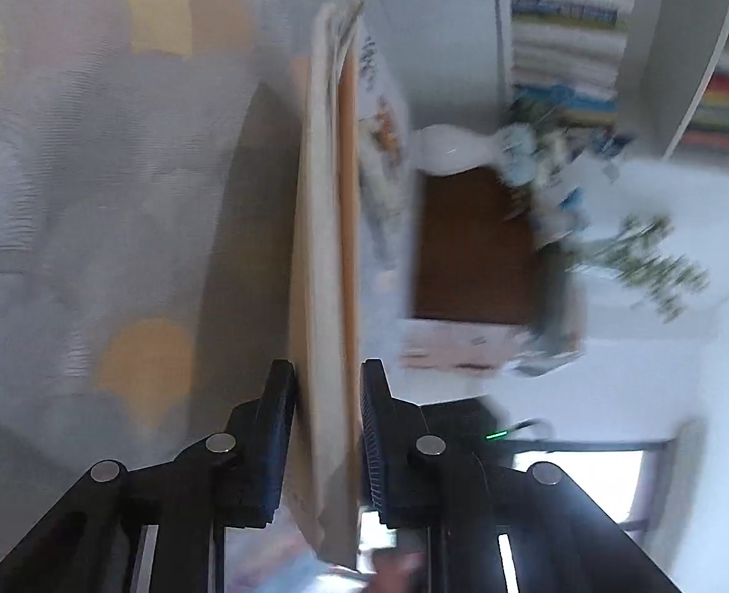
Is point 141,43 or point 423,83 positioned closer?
point 141,43

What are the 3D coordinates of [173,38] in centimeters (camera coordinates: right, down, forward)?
(-7.4, -10.2, 11.2)

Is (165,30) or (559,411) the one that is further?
(559,411)

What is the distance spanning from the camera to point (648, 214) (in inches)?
32.12

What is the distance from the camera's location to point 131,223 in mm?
112

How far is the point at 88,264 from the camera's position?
96mm

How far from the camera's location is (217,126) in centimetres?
15.0

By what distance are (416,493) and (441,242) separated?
0.702m

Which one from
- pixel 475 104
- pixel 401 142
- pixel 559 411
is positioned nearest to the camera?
pixel 401 142

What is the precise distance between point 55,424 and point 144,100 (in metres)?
0.114

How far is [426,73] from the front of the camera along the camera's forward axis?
1.889 ft

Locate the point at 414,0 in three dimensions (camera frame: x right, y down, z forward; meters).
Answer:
(0.085, -0.423, 0.430)

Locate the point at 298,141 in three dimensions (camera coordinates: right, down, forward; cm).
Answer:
(-4.1, -9.9, 22.7)

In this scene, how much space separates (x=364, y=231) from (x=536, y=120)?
18.52 inches

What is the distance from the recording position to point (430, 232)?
2.478ft

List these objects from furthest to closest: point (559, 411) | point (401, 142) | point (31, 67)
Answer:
1. point (559, 411)
2. point (401, 142)
3. point (31, 67)

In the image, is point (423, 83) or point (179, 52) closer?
point (179, 52)

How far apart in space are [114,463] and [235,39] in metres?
0.184

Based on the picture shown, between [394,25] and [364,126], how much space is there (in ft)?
0.993

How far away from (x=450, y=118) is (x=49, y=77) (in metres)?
0.729

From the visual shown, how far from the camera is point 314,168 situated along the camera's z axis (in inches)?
4.94

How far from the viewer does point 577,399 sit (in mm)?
1651

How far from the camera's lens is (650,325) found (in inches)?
62.31
